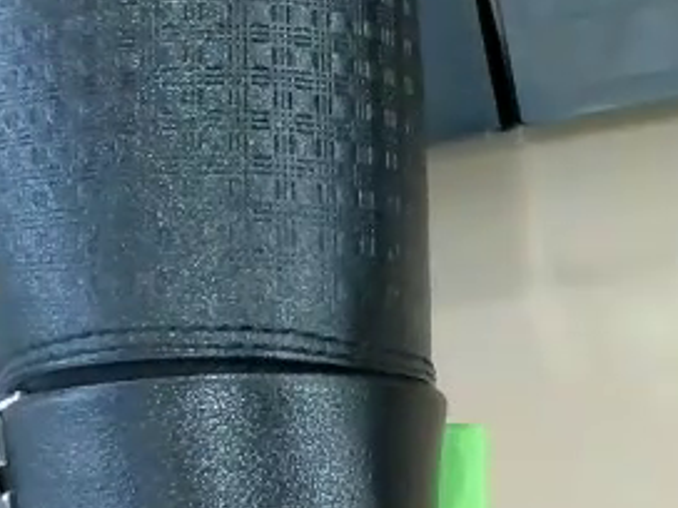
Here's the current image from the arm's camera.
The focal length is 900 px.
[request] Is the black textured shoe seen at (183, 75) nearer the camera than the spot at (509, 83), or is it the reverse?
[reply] black textured shoe seen at (183, 75)
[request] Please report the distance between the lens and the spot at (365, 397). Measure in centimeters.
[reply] 10.1
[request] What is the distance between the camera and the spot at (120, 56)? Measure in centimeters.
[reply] 9.8
